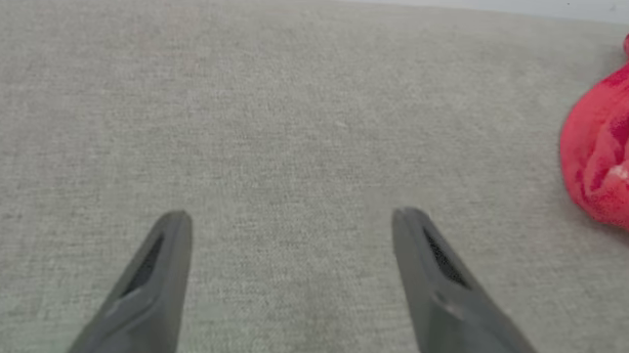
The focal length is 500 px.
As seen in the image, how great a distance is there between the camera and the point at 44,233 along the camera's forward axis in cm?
15.1

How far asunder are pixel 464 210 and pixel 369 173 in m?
0.04

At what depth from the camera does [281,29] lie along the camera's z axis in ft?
0.89

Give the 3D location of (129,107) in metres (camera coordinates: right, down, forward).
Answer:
(-0.075, -0.028, 0.201)

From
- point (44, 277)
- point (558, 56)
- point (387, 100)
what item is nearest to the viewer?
point (44, 277)

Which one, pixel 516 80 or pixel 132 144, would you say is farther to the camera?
pixel 516 80

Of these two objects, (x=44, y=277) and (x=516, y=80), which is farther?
(x=516, y=80)

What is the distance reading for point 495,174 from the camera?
0.20 metres

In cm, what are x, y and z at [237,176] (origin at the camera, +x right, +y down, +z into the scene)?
(-2.8, 0.0, 18.1)

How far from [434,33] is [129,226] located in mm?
212

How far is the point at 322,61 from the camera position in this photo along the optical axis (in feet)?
0.82

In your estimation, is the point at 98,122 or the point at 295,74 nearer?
the point at 98,122

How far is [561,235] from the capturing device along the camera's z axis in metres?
0.18

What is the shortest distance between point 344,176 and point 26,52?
0.16 metres

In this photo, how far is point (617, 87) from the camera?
0.844 feet

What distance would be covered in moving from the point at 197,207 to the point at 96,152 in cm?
4.5

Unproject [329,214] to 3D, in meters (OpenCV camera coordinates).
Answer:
(0.005, 0.013, 0.175)

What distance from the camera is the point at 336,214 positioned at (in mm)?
175

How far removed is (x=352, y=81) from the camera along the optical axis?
24.1 centimetres

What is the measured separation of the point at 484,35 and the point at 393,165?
0.487 feet

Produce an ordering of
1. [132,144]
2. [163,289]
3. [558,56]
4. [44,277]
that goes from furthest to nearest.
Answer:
1. [558,56]
2. [132,144]
3. [44,277]
4. [163,289]

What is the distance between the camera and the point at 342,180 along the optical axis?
0.19 meters

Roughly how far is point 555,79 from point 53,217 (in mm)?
249
